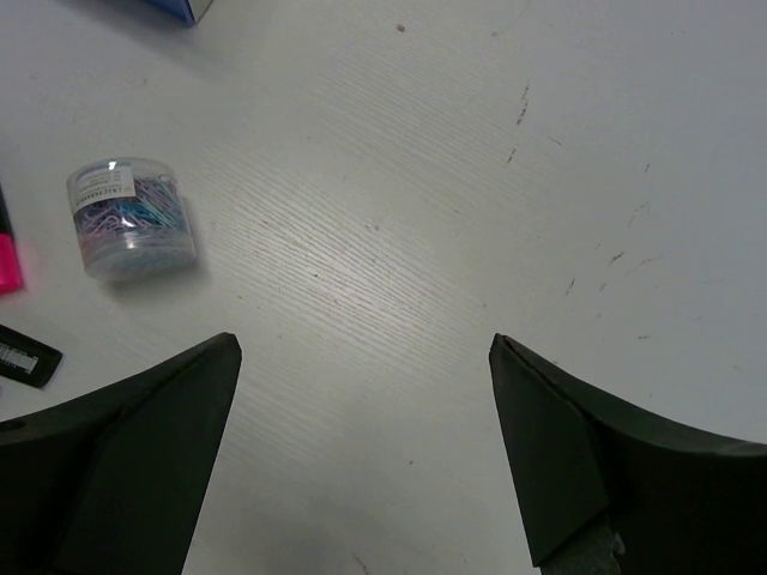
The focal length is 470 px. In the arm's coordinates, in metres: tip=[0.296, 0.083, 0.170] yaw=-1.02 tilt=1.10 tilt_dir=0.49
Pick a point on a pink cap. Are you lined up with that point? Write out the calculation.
Pink cap: at (12, 282)
Going straight down, the gripper lands at: (342, 370)
Error right in the picture ≈ -0.198 m
Error up in the picture ≈ 0.048 m
Picture right, in the arm's axes = (cos(yaw), sin(yaw)) = (cos(-1.02), sin(-1.02)) = (0.523, -0.852)
Picture up, in the arm's axes = (-sin(yaw), cos(yaw)) = (0.852, 0.523)
Move = error right * picture right + error up * picture up = -0.198 * (0.523, -0.852) + 0.048 * (0.852, 0.523) = (-0.063, 0.194) m
Goal = tip + move = (0.296, 0.083) + (-0.063, 0.194) = (0.233, 0.277) m
Distance to move = sqrt((-0.063)^2 + 0.194^2) = 0.204 m
Lined up (within 0.02 m)? 0.204 >= 0.02, so no
